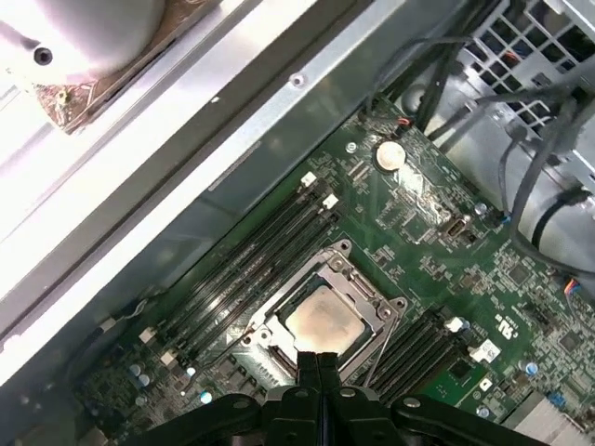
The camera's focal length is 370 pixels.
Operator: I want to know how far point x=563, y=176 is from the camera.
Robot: The depth of point x=563, y=176 is 27.0 cm.
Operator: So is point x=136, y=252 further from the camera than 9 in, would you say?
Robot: No.
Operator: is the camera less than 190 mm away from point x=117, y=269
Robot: Yes.
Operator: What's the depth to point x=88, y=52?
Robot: From the lens, point x=88, y=52 is about 25.7 cm away.
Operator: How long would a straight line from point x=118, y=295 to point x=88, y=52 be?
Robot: Measured in 3D, the distance from point x=118, y=295 to point x=88, y=52 is 18.1 cm.
